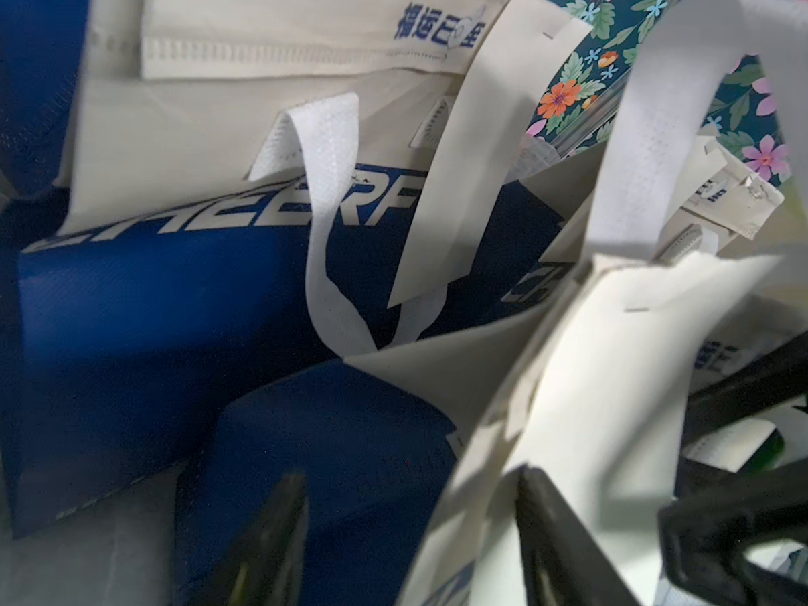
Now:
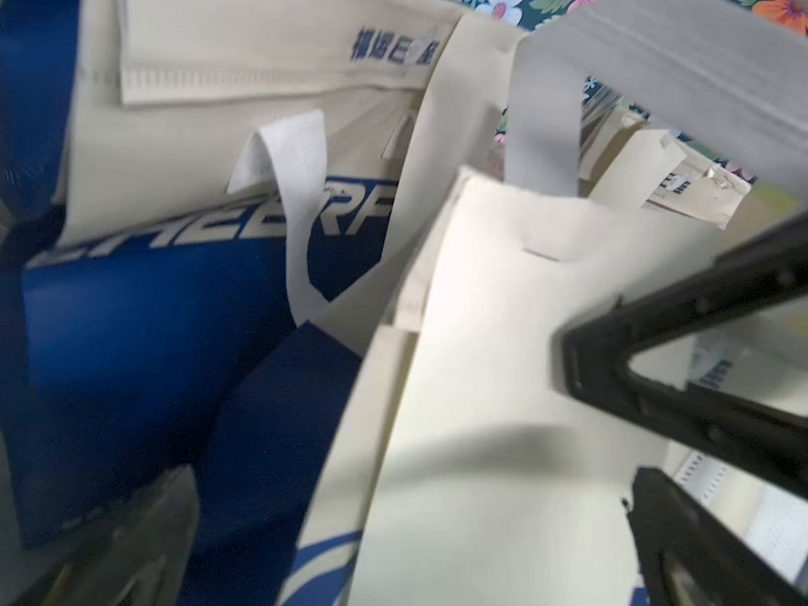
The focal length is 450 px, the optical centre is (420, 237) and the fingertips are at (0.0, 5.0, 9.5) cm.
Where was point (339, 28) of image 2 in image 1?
[386, 1]
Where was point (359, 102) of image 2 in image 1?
[396, 86]
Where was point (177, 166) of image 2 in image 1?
[196, 150]
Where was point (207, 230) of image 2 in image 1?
[221, 217]
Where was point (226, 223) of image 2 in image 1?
[242, 210]
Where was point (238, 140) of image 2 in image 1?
[265, 124]
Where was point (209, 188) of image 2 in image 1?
[229, 175]
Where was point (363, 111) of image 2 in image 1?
[398, 95]
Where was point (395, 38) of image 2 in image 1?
[443, 16]
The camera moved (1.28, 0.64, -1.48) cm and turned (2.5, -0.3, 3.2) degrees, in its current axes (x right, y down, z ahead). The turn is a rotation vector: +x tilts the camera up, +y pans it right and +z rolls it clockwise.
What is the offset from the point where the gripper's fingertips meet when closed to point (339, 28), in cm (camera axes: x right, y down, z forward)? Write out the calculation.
Same point in image 1: (386, 1)
Lens distortion: small
With the camera's turn undone = (386, 1) rotated by (-2.5, 0.3, -3.2) degrees = (377, 28)
Parallax in x = 377 - 339 = 38 px
Pixels from centre = 377 - 420 = -43 px
Depth = (focal length * move right - pixels from centre * move ahead) / parallax = (450 * 1.28 - (-43) * (-1.48)) / 38 = (576 - 63.64) / 38 = 512.36 / 38 = 13.5 cm
Right of the camera ~ -2.4 cm
Down from the camera ~ -5.9 cm
Offset = (right, down, depth) - fingertips = (-2.4, -5.9, 13.5) - (0.0, 5.0, 9.5) = (-2.4, -10.9, 4.0) cm
Between the fingers? no
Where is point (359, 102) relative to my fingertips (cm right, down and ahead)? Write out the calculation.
Same point in image 1: (396, 86)
Lens distortion: small
With the camera's turn undone = (396, 86) rotated by (-2.5, 0.3, -3.2) degrees = (391, 109)
Parallax in x = 391 - 359 = 32 px
Pixels from centre = 391 - 420 = -29 px
Depth = (focal length * move right - pixels from centre * move ahead) / parallax = (450 * 1.28 - (-29) * (-1.48)) / 32 = (576 - 42.92) / 32 = 533.08 / 32 = 16.7 cm
Right of the camera ~ -2.3 cm
Down from the camera ~ -4.7 cm
Offset = (right, down, depth) - fingertips = (-2.3, -4.7, 16.7) - (0.0, 5.0, 9.5) = (-2.3, -9.7, 7.2) cm
Between the fingers? no
